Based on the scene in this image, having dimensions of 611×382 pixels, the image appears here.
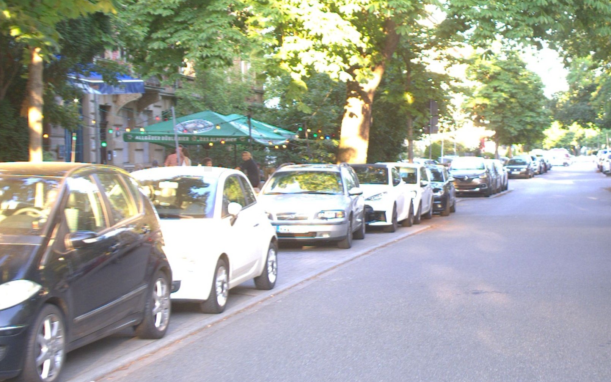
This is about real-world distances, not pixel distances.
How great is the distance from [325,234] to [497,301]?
27.2ft

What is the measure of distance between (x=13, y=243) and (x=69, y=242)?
1.60ft

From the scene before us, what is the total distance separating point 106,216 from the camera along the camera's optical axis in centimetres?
1039

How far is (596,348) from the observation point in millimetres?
10547

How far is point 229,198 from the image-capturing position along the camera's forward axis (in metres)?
13.8

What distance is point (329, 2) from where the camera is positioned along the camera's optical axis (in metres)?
28.1

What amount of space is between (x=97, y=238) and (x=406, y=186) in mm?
18784

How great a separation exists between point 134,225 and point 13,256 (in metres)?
1.75

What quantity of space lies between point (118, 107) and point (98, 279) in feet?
117

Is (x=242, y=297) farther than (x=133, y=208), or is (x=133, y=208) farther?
(x=242, y=297)

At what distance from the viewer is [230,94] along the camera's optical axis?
4966cm

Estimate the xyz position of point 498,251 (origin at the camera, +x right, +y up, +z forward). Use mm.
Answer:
(2949, -913, 19865)

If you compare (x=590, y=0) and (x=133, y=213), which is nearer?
(x=133, y=213)

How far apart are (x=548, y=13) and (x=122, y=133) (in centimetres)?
1893

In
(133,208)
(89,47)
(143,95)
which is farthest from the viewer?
(143,95)

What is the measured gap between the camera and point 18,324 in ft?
28.6

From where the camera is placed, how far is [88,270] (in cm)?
969

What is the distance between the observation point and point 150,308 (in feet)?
36.5

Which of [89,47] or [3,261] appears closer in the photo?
[3,261]

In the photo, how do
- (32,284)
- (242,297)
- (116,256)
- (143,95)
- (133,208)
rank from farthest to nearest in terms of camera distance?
(143,95), (242,297), (133,208), (116,256), (32,284)

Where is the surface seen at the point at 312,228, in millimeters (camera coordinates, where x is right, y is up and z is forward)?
(120, -631, 21709)

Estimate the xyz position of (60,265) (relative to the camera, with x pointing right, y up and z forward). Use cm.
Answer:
(-175, -53, 930)

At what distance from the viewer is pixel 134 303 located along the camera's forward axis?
37.4ft
